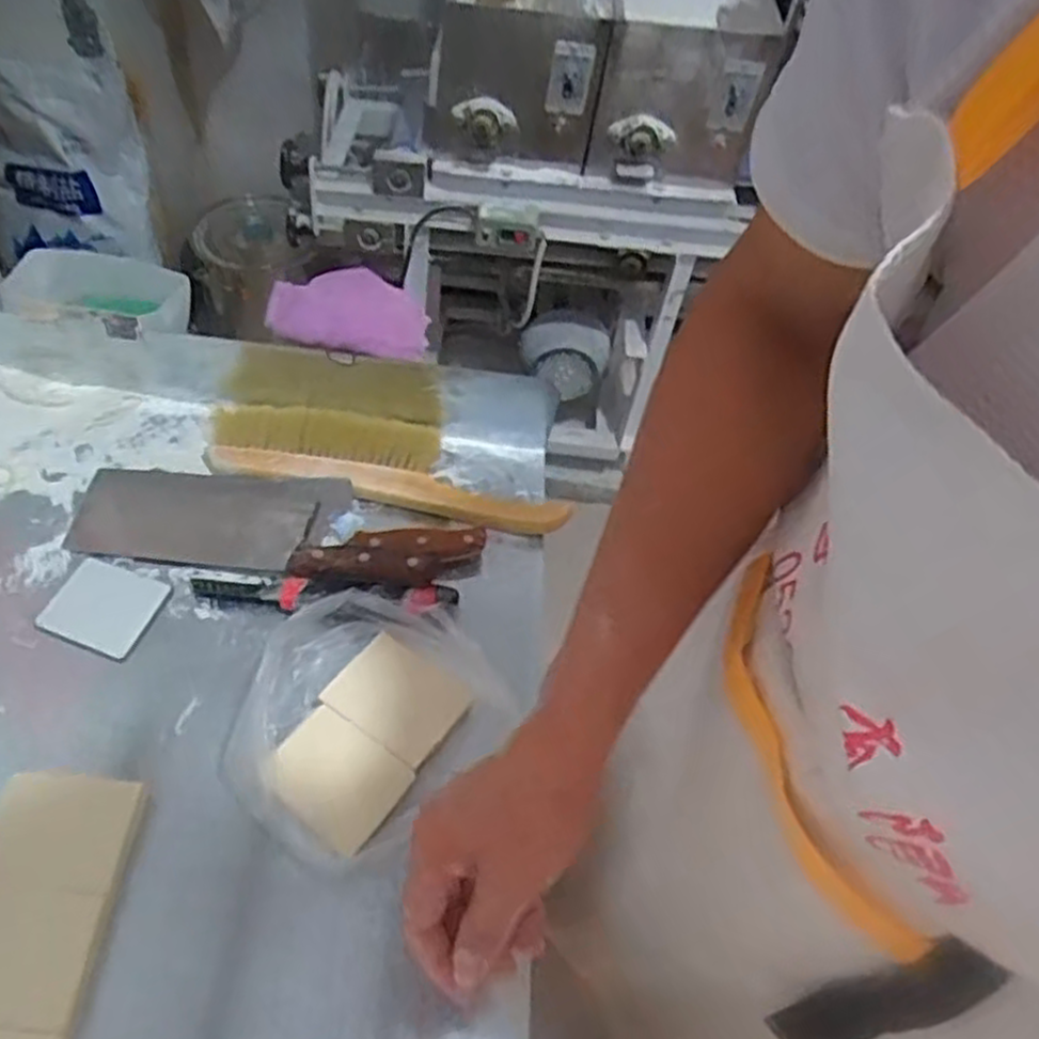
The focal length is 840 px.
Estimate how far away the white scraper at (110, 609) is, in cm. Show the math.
Edge pixels: (35, 625), (170, 586)
Real size ≈ 11.6 cm
Size in the image = √((170 - 35)² + (625 - 586)²) = 141 px
Depth = focal length · real size / size in the image = 840 · 11.6 / 141 = 69.1 cm
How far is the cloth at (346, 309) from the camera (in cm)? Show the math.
Edge pixels: (269, 297), (428, 324)
Real size ≈ 15.5 cm
Size in the image = √((428 - 269)² + (324 - 297)²) = 161 px
Depth = focal length · real size / size in the image = 840 · 15.5 / 161 = 80.9 cm
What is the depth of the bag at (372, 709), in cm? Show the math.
Edge pixels: (448, 614), (256, 819)
Real size ≈ 20.8 cm
Size in the image = √((448 - 256)² + (819 - 614)²) = 281 px
Depth = focal length · real size / size in the image = 840 · 20.8 / 281 = 62.2 cm
